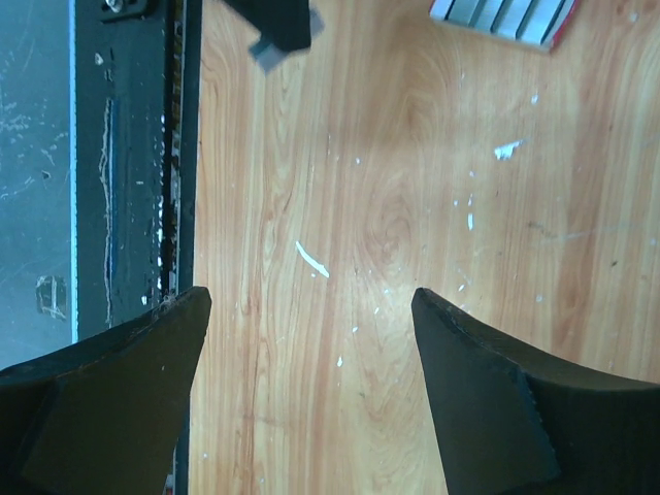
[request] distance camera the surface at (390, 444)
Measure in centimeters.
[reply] approx. 25.9 cm
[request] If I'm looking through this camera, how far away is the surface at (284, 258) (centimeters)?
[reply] approx. 28.7 cm
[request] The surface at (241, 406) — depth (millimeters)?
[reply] approx. 316 mm
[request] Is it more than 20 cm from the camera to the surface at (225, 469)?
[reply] yes
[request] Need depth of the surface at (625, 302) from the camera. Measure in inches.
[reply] approx. 7.7 in
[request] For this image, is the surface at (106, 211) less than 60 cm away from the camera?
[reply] yes
